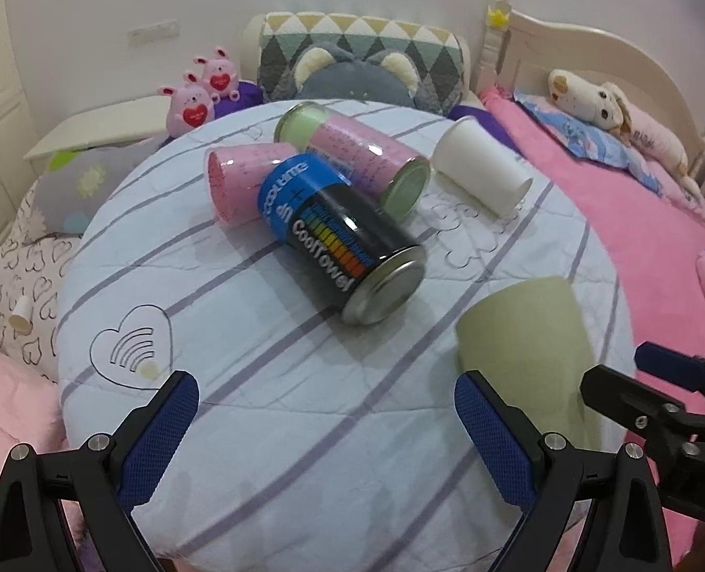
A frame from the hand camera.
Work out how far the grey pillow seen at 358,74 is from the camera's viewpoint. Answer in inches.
29.5 inches.
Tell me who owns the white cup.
I can't tell from the photo who owns the white cup.
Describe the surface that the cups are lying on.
A white quilted cloth with grey stripes
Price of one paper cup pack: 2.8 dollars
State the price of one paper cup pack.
One paper cup pack costs 2.8 dollars.
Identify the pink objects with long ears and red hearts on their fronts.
They are two toy rabbits.
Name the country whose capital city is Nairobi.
Kenya
